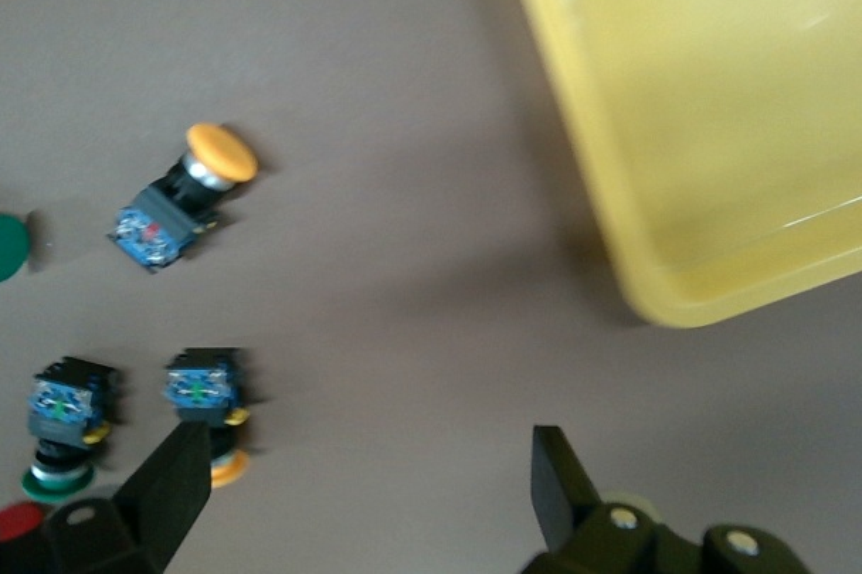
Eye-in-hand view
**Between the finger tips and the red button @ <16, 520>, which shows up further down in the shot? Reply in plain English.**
In the shot, the red button @ <16, 520> appears further down.

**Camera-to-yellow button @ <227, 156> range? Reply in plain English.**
Around 28.4 centimetres.

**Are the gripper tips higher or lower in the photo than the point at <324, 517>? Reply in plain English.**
The gripper tips are higher in the photo.

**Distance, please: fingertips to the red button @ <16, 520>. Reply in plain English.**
Around 33.4 centimetres to the red button @ <16, 520>.

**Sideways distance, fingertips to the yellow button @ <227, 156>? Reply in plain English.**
Close to 8.4 centimetres to the left.

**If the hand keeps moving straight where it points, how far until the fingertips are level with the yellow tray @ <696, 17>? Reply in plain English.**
Roughly 13.7 centimetres ahead of the tips.

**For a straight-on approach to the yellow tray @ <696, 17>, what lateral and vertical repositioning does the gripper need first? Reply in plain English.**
The move is 16.0 centimetres to the right and 15.9 centimetres up.

